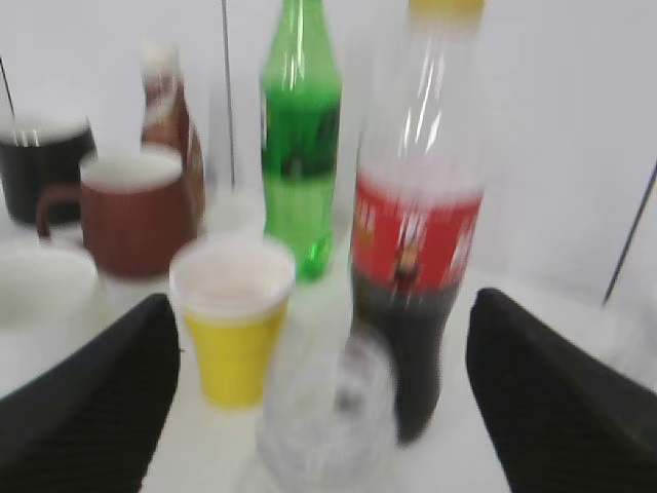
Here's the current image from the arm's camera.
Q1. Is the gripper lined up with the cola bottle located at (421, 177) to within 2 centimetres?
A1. No

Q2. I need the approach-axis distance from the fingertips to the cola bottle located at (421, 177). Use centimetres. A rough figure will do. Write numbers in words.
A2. Thirteen centimetres

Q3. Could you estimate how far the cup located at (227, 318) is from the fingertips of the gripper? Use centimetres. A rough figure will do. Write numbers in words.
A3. Twenty centimetres

